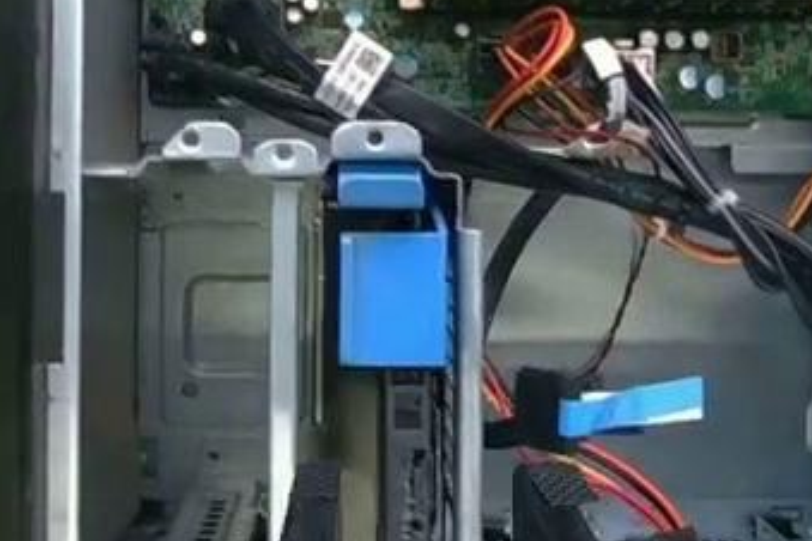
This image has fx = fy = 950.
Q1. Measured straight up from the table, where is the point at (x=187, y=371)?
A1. 0.000m

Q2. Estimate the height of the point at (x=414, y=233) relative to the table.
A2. 0.154m

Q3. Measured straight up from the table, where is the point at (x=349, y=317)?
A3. 0.157m

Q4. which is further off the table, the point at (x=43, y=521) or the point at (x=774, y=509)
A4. the point at (x=43, y=521)

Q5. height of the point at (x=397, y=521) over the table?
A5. 0.151m

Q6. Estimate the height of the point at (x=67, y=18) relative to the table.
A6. 0.167m

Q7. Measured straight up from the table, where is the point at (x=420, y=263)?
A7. 0.155m

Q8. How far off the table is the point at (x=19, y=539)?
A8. 0.173m

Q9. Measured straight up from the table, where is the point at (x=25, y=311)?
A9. 0.171m

